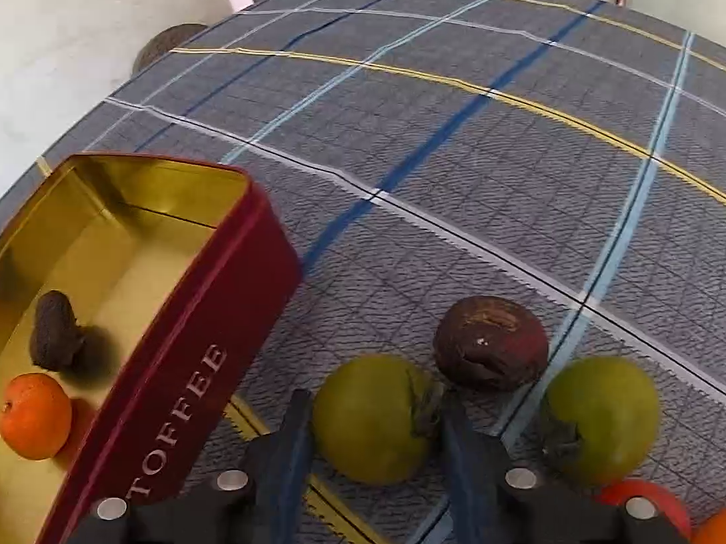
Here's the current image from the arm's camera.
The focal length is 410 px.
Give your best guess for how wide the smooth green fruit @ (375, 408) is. About 3.4 centimeters.
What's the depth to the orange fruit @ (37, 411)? Approximately 12.3 centimeters.
